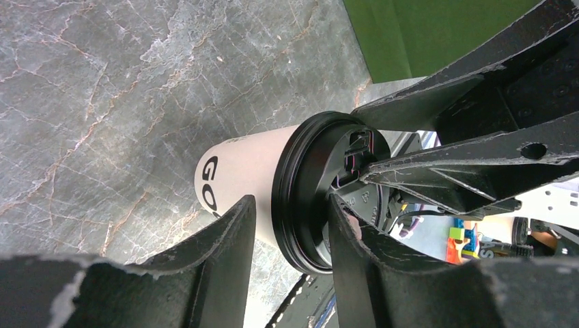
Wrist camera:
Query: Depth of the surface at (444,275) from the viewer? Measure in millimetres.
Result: approximately 39 millimetres
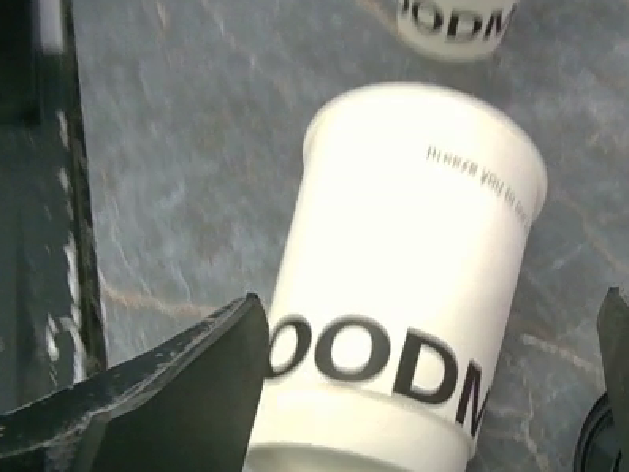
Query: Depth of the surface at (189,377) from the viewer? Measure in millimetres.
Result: approximately 107 millimetres
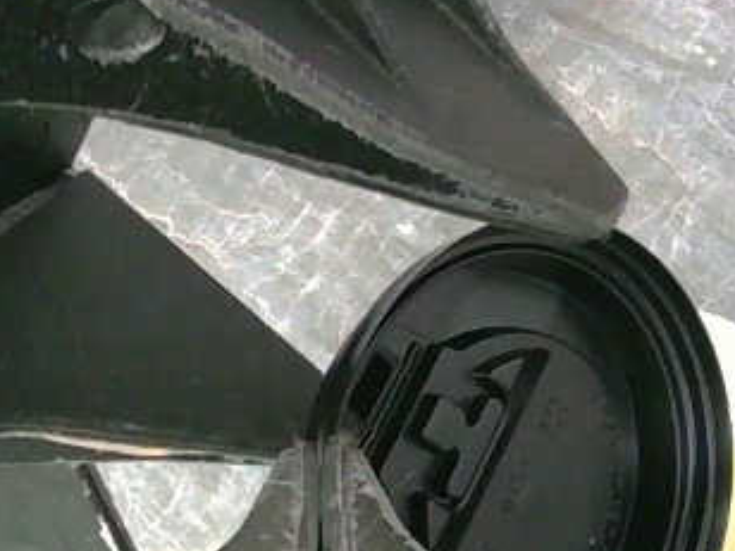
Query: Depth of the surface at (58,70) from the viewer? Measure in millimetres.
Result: approximately 102 millimetres
